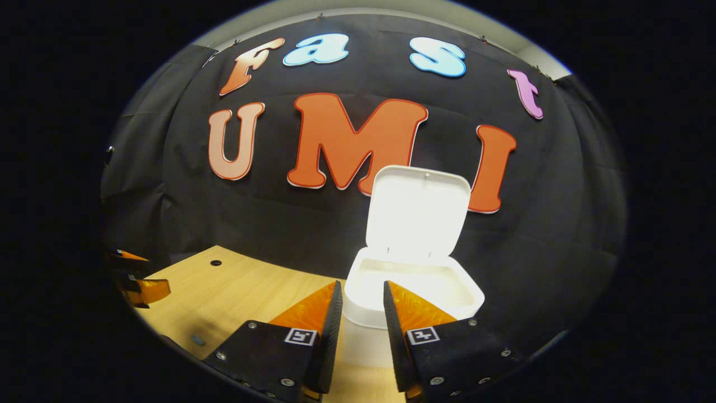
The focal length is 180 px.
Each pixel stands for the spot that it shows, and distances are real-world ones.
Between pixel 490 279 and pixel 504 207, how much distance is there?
0.969ft

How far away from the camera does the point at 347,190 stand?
18.46 inches

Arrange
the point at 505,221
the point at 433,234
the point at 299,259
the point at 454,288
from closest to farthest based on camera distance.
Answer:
the point at 454,288
the point at 433,234
the point at 505,221
the point at 299,259

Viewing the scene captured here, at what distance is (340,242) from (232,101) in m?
0.681

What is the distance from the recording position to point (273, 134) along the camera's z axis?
1.422 ft

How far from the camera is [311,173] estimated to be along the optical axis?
0.460 meters

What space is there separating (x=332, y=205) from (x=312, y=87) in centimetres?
39.2

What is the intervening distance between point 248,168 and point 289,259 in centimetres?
38.1

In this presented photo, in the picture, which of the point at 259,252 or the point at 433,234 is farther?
the point at 259,252

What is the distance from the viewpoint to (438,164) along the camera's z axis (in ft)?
1.370

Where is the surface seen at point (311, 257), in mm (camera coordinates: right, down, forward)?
(-161, 196, 562)

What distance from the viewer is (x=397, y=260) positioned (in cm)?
32.9

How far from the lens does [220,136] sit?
1.458ft

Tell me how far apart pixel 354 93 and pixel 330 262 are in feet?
1.893

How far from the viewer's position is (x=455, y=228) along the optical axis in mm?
320

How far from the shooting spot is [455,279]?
0.262 m

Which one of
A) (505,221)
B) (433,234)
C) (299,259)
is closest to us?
(433,234)

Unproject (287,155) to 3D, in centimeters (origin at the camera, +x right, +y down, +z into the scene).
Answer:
(-20.1, -16.1, 45.3)

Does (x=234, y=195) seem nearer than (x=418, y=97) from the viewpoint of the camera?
No

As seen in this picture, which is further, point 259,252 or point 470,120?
point 259,252

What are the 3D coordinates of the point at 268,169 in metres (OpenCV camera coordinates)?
(-0.271, -0.123, 0.474)

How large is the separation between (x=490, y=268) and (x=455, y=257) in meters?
0.179

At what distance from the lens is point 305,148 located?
1.435ft
